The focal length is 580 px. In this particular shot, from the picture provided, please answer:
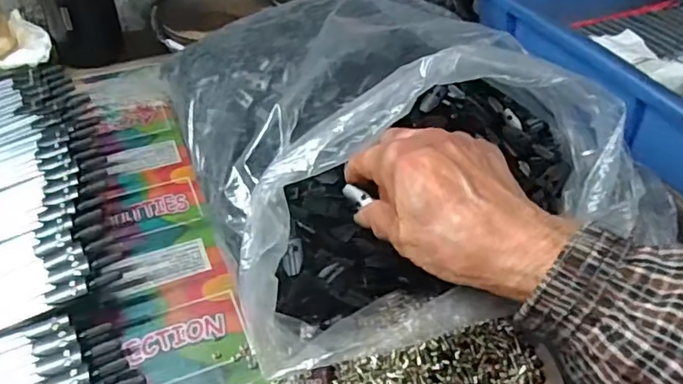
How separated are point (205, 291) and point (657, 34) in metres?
0.533

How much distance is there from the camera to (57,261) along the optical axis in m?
0.330

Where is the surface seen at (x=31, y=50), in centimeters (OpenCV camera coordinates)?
(-28.4, -13.0, 51.3)

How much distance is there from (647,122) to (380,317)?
0.808 feet

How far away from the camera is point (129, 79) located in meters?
0.527

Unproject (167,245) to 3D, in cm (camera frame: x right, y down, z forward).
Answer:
(-11.6, 3.6, 38.1)

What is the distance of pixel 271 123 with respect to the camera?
1.066 feet

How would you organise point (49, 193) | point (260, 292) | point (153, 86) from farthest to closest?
1. point (153, 86)
2. point (49, 193)
3. point (260, 292)

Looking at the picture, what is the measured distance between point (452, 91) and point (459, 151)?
126mm

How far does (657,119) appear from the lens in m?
0.406

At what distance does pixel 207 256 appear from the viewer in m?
0.375

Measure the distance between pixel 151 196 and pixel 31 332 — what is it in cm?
13.2

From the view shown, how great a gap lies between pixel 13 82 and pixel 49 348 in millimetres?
270

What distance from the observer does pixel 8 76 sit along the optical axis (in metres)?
0.478

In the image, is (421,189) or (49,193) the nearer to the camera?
(421,189)

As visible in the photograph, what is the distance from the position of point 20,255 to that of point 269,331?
16.2 cm

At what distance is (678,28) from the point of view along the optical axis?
612 mm

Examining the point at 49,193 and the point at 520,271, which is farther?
the point at 49,193

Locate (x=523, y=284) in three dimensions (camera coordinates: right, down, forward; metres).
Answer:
(0.080, 0.041, 0.262)

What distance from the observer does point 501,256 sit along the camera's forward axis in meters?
0.265

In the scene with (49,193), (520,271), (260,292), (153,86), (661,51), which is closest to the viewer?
(520,271)

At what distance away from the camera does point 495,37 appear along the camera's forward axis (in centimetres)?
32.9

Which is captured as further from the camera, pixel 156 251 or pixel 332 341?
pixel 156 251
